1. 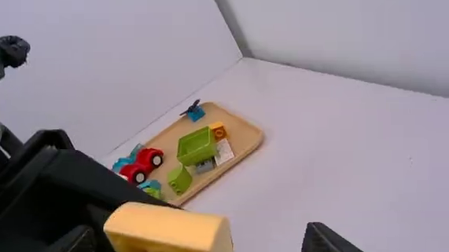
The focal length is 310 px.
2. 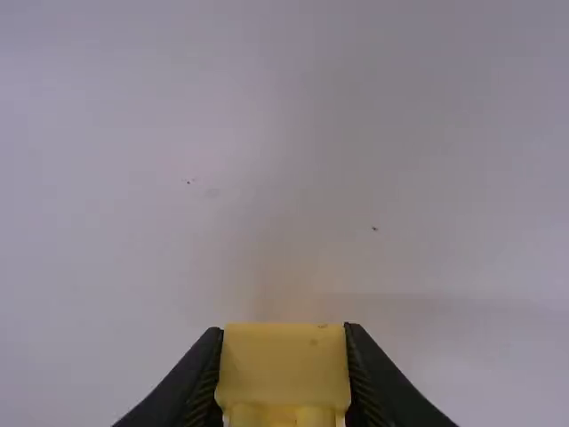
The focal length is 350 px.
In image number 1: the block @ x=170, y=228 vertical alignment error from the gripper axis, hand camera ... Up: 1.0cm
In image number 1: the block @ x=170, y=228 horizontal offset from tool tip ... Left: 0.8cm
